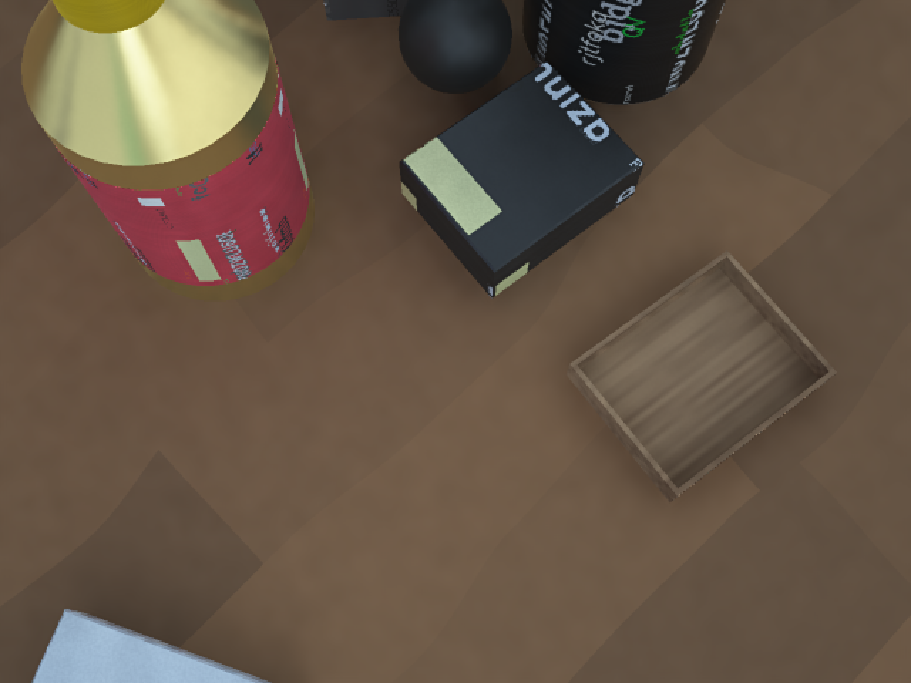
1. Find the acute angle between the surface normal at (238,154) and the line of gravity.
89 degrees
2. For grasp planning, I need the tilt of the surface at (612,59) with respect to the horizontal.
90 degrees
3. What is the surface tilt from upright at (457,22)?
67 degrees
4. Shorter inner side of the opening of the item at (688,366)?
53 millimeters
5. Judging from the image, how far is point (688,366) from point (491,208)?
89 millimeters
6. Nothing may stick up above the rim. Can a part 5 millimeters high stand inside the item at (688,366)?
yes
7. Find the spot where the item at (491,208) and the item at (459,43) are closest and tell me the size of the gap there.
10 millimeters
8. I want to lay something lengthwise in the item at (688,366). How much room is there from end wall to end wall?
68 millimeters
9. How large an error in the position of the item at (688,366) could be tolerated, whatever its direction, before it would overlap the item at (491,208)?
39 millimeters
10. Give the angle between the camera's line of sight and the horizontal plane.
71 degrees
